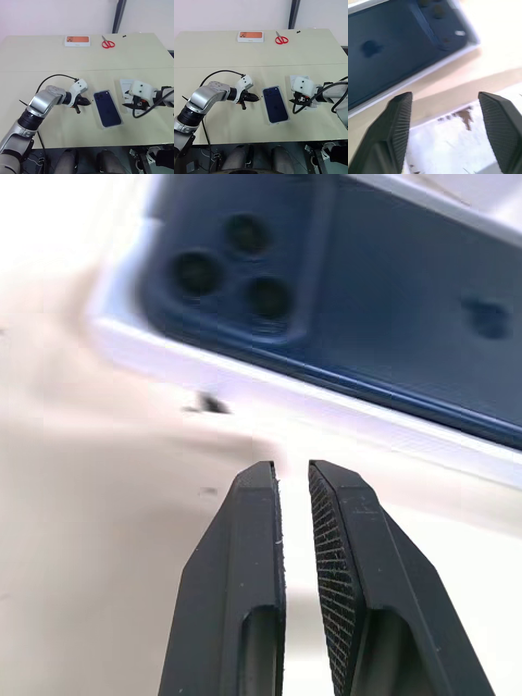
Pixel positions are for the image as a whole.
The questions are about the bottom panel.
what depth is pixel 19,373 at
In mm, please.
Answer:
107 millimetres
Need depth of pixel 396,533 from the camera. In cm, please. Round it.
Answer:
7 centimetres
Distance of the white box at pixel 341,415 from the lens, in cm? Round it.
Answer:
11 centimetres
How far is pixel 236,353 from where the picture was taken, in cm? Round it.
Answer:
10 centimetres
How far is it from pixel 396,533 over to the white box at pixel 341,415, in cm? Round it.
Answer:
5 centimetres
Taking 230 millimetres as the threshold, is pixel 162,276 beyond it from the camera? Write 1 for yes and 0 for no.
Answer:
0
